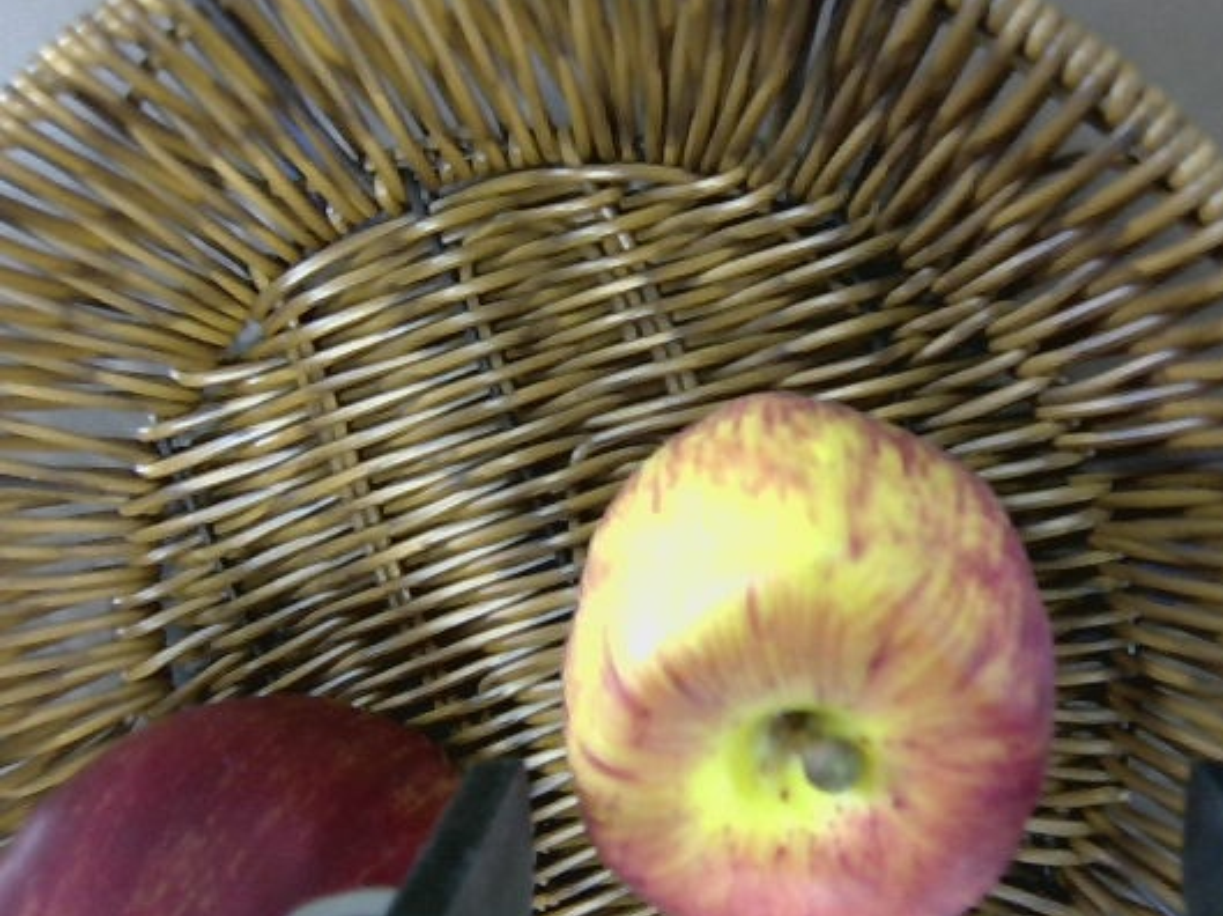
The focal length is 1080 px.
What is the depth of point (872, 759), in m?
0.15
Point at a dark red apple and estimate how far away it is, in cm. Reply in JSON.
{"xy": [211, 833], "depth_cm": 15.8}
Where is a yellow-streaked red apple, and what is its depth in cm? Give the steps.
Location: (810, 671)
Edge pixels: (579, 608), (1048, 764)
Size in the image = √((1048 - 579)² + (764 - 608)²) = 494 px
Physical size ≈ 7.0 cm
Distance from the camera = focal length × physical size / size in the image = 1080 × 7.0 / 494 = 15.3 cm
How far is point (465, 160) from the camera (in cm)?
18.5
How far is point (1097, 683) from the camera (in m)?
0.20
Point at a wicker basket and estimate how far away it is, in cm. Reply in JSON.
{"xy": [692, 276], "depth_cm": 19.1}
